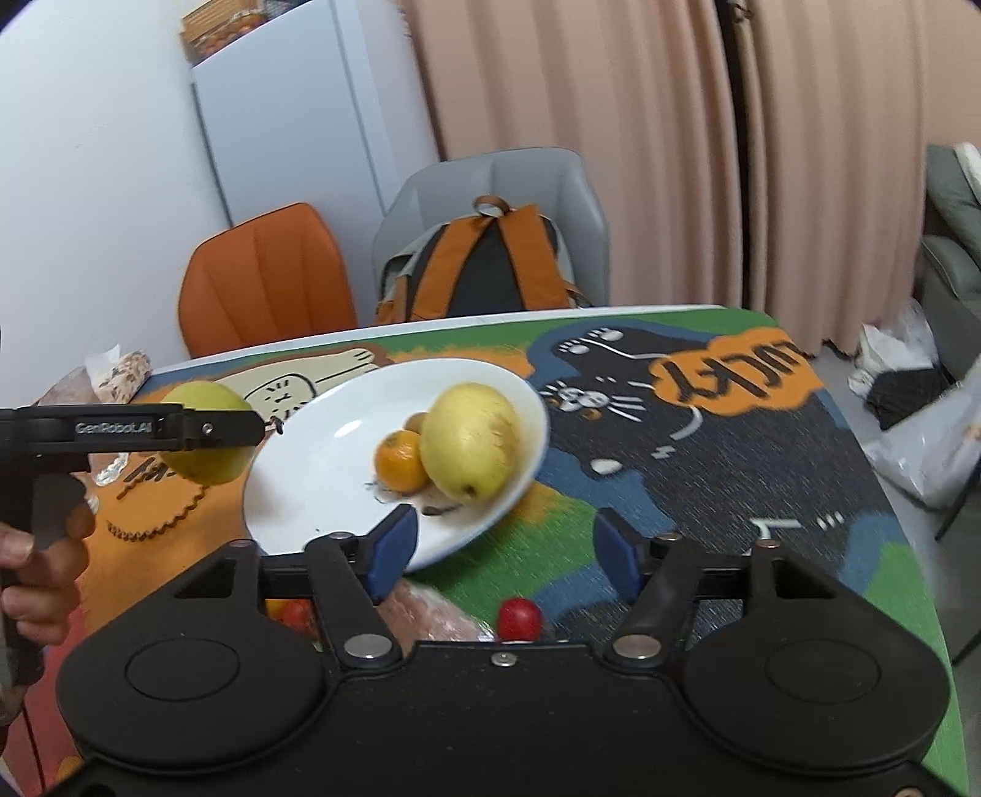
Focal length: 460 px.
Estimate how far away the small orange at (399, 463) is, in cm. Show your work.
Real size: about 3.9 cm
Opposite edges: (394, 432), (404, 493)
Size in pixels = sqrt((404 - 394)^2 + (493 - 432)^2) = 62 px
Depth = focal length * real size / size in pixels = 460 * 3.9 / 62 = 28.9 cm
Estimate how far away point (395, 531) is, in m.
0.12
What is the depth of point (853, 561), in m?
0.18
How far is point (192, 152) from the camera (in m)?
0.92
